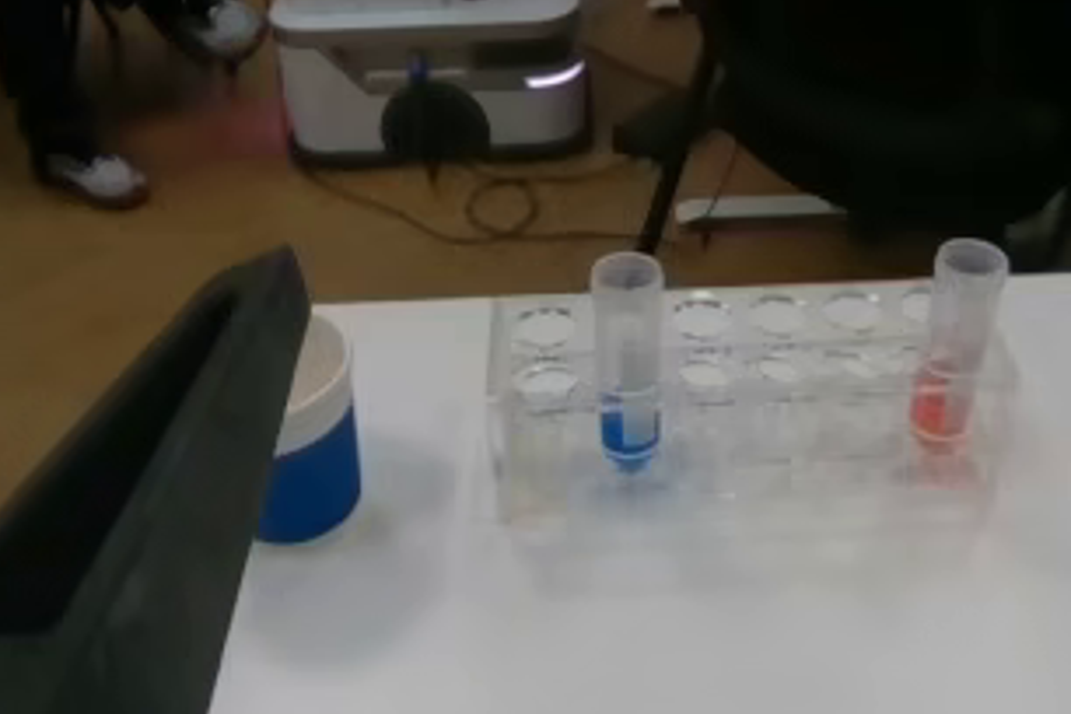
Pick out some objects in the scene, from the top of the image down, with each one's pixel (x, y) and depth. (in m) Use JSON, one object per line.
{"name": "clear plastic test tube", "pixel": [971, 274], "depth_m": 0.490}
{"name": "clear plastic test tube", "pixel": [628, 288], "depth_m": 0.486}
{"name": "clear plastic tube rack", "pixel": [754, 411], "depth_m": 0.555}
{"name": "blue and white cup", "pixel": [316, 474], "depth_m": 0.484}

